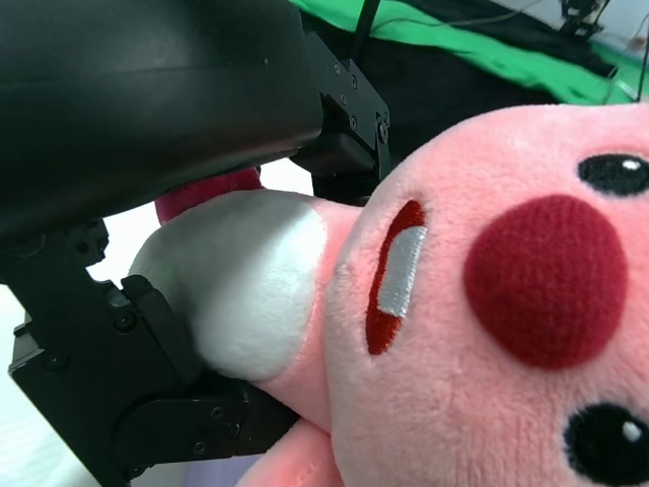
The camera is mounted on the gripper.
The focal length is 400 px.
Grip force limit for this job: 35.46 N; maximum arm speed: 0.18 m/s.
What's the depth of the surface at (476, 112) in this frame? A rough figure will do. about 0.66 m
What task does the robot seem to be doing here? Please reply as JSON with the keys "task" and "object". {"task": "gripping or handling a soft toy", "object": "pink plush toy"}
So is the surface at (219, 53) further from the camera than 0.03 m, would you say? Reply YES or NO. YES
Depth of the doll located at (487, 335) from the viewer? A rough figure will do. about 0.07 m
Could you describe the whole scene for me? A black gripper reaches in from the left around a pink plush toy with a white belly, a round red nose and dark embroidered eyes. The toy lies sideways in the view with its face close to the camera. Behind it are a bright white surface and some green and black material.
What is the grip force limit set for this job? The grip force limit for this job is 35.46 N.
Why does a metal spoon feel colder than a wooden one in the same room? Metal conducts heat away from your hand faster than wood does, so it feels colder even at the same temperature.
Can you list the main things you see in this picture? I can see a pink plush toy, a black mechanical gripper, a white surface, and green and black material in the background.
